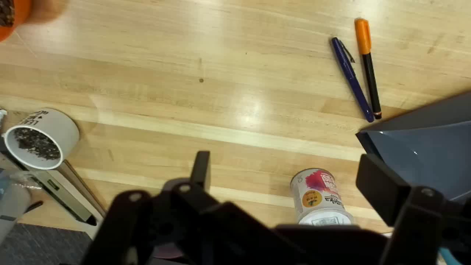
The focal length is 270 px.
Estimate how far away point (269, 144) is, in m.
0.427
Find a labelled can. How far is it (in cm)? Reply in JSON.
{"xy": [321, 211], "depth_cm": 37.9}
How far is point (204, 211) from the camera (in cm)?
9.2
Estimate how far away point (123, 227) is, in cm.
8.9
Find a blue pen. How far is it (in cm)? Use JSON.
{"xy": [347, 69], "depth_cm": 34.3}
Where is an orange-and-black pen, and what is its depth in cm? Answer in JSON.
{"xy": [362, 27], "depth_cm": 31.6}
